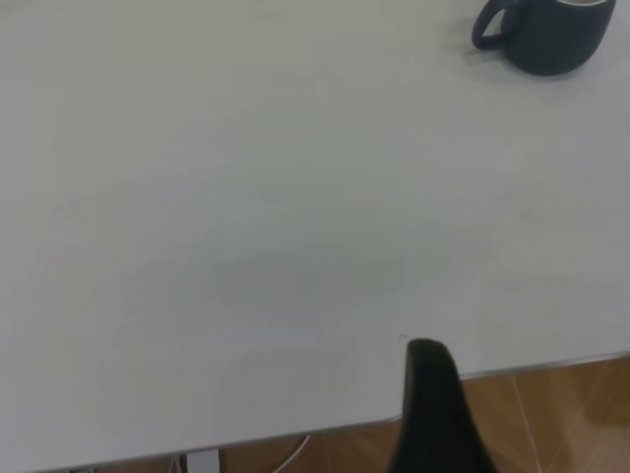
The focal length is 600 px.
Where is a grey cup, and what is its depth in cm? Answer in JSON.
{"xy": [551, 40], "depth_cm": 52.8}
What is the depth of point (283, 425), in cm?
44.1
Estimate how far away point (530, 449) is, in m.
1.181
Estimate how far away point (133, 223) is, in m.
0.513
